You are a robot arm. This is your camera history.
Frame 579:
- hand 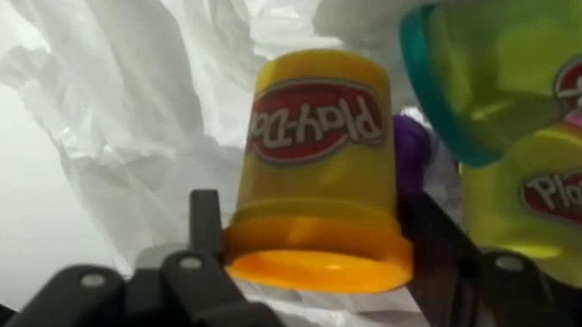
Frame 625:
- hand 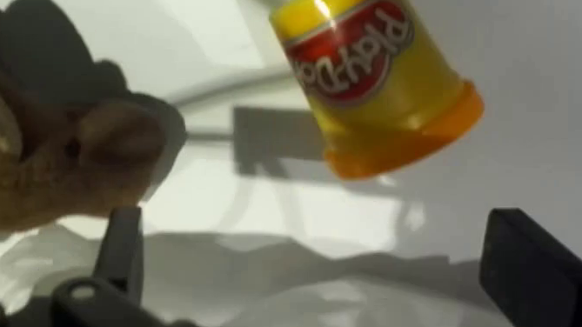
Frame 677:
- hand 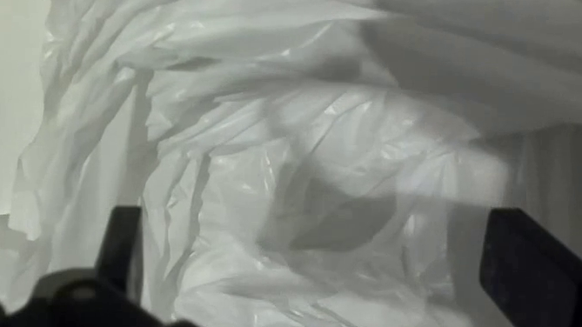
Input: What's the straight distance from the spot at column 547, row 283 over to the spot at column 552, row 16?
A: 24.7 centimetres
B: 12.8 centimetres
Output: B
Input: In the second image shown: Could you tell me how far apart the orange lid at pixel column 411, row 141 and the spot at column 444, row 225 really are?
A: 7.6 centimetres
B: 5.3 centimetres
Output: A
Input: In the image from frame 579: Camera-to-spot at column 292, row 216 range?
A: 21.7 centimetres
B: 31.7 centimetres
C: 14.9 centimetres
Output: C
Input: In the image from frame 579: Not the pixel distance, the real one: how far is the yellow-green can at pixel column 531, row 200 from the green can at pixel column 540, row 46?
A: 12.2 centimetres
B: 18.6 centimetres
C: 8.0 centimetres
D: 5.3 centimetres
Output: D
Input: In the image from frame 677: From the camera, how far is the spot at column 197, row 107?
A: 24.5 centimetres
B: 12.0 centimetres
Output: A
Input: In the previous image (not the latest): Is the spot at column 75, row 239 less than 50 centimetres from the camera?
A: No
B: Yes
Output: B
